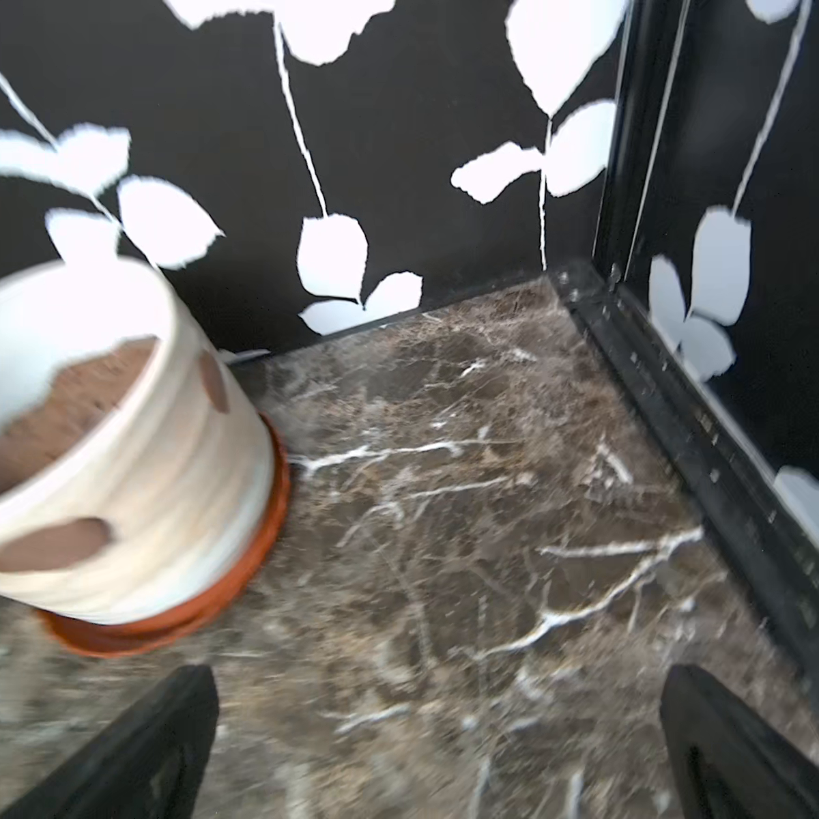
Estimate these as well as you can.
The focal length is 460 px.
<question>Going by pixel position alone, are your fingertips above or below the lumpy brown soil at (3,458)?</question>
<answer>below</answer>
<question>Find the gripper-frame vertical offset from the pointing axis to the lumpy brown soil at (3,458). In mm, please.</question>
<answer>down: 74</answer>
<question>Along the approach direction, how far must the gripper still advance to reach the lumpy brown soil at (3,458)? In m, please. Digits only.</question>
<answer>0.206</answer>
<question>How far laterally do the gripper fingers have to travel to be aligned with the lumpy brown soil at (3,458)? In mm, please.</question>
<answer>left: 297</answer>
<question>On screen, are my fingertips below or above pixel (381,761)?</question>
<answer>above</answer>
